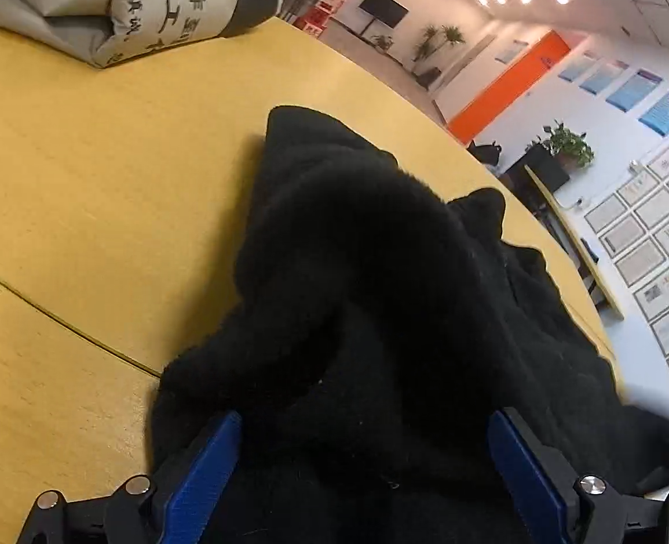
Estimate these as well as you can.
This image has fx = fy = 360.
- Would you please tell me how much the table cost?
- I can't tell from the photo.
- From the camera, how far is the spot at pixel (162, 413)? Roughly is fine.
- ~0.10 m.
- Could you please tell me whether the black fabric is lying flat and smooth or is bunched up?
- Bunched up
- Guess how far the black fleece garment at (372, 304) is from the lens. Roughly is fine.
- ~0.11 m.
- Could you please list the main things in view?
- Black fabric, yellow wooden table, grey bag-like item with dark writing, blue-padded gripper fingers, potted plants, wall-mounted frames, wall posters, orange panel
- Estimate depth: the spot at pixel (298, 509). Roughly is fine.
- ~0.10 m.
